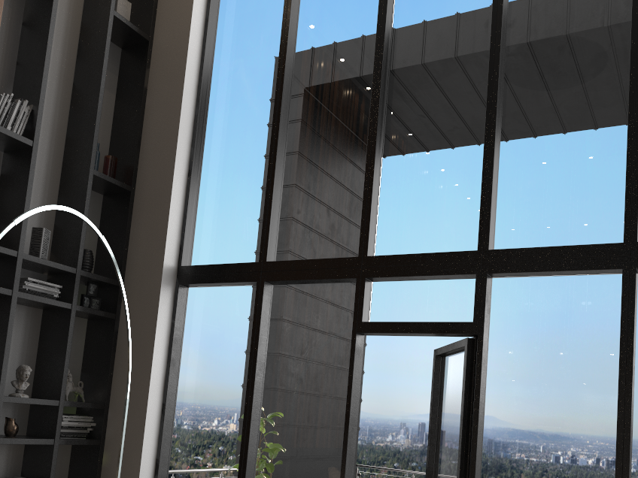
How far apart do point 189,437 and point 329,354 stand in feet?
4.60

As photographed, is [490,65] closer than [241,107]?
Yes

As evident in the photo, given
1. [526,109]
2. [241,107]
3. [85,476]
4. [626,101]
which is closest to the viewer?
[626,101]

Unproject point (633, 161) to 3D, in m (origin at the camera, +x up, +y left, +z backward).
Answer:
(0.44, -1.83, -3.93)

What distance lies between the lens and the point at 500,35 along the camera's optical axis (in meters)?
4.60

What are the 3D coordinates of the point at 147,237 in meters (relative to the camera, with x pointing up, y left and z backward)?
(0.01, 1.42, -5.55)

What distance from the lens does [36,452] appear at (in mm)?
4859

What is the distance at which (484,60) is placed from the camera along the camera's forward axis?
15.5ft

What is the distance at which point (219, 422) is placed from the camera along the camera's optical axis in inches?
197

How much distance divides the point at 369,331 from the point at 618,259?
1612 millimetres

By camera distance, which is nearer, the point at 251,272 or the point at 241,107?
the point at 251,272

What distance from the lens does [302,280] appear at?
4876mm

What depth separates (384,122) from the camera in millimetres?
5028

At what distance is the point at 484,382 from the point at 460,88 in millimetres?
2053

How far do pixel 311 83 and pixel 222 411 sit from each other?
2.68 metres

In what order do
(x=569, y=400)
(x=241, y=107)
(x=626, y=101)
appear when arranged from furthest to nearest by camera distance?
(x=241, y=107), (x=626, y=101), (x=569, y=400)

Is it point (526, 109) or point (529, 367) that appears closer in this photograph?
point (529, 367)

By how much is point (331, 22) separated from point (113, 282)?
2.71 metres

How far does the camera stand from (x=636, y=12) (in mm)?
4185

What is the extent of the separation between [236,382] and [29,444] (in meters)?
1.66

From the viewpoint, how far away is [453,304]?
4334 millimetres

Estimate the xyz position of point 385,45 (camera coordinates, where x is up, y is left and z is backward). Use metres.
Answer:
(1.39, -0.49, -5.08)

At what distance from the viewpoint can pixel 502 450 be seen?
12.8 feet
